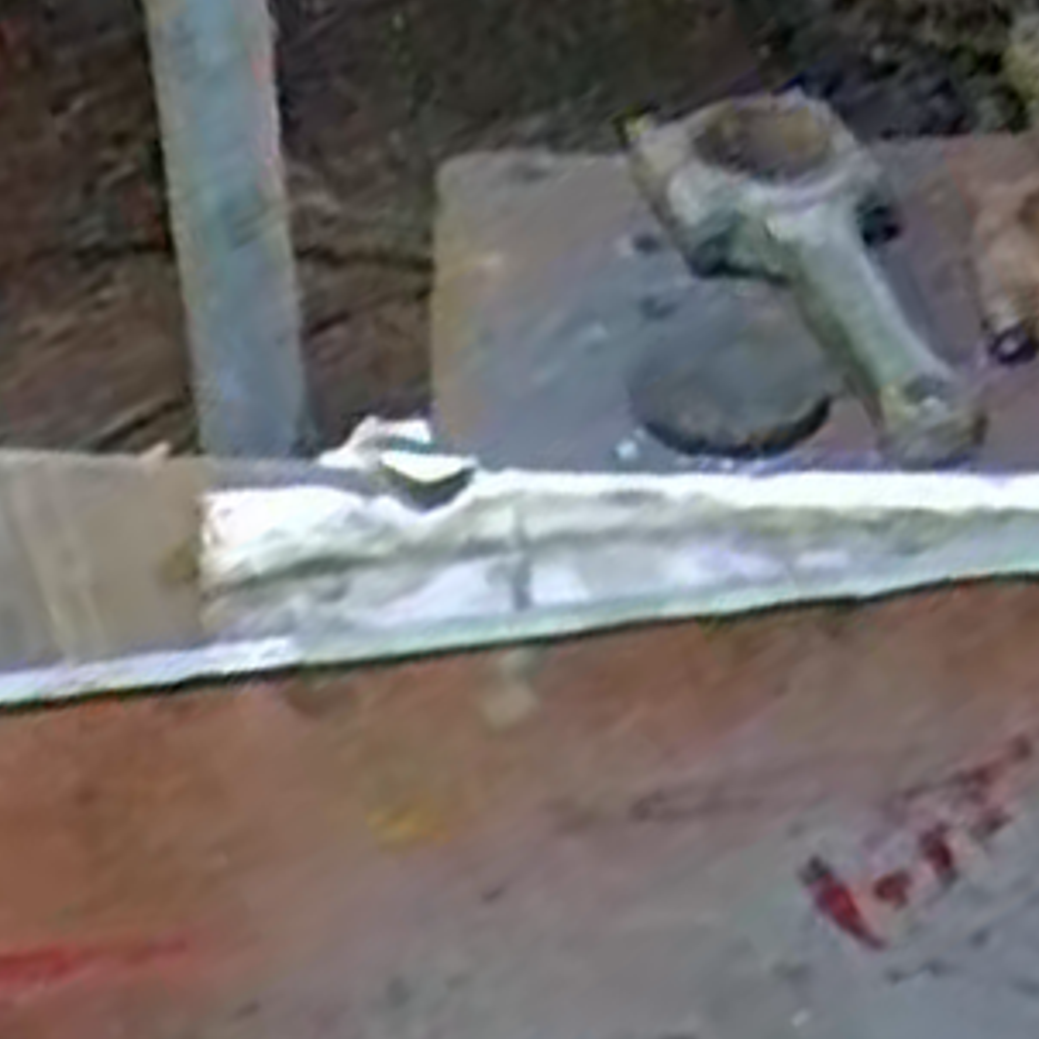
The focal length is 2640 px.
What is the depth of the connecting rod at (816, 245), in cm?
137.9
